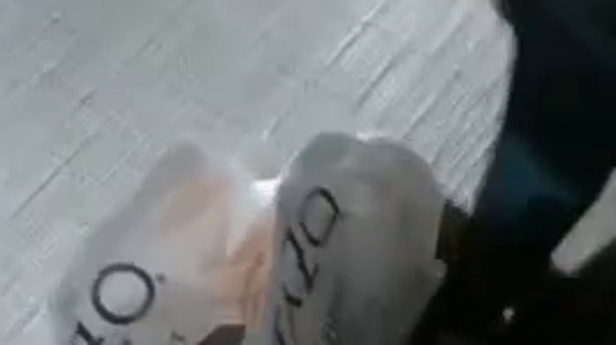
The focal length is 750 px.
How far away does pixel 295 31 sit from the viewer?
26.7cm

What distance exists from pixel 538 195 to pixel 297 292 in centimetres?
4.1

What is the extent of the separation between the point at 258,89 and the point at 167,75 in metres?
0.033

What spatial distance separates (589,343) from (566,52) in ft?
0.157

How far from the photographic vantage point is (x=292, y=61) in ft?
0.852

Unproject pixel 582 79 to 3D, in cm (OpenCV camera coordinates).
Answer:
(3.6, -1.2, 10.1)

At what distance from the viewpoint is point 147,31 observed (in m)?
0.273

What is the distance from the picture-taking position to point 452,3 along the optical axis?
269mm

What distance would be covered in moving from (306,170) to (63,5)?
189 millimetres

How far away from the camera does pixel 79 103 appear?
0.257m

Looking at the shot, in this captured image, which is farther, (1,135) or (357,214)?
(1,135)

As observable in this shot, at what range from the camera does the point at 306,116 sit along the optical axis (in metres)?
0.246

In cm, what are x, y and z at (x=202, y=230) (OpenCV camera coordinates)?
(-1.8, 1.0, 13.0)

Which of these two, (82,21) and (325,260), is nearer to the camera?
(325,260)

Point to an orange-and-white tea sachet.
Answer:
(339, 290)

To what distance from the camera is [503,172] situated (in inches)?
4.65

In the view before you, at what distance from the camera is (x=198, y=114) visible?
250mm

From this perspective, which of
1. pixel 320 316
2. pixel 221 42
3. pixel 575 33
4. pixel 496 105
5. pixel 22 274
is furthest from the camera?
pixel 221 42
